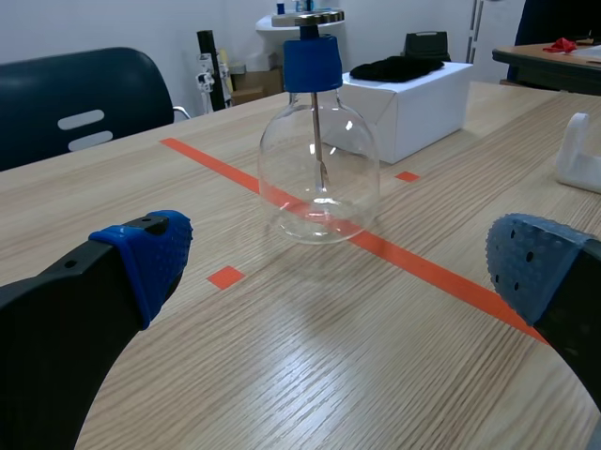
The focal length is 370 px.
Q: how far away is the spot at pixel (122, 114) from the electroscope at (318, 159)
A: Approximately 871 mm
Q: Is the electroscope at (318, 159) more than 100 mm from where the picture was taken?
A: Yes
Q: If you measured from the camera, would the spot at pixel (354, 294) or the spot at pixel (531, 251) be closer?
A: The spot at pixel (531, 251)
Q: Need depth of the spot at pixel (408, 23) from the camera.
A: Approximately 2453 mm
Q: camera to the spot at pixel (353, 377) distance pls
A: Approximately 187 mm
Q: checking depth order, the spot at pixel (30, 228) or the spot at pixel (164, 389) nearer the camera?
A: The spot at pixel (164, 389)
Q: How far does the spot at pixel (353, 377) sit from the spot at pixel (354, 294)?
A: Approximately 61 mm
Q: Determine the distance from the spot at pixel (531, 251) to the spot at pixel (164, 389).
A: Approximately 177 mm
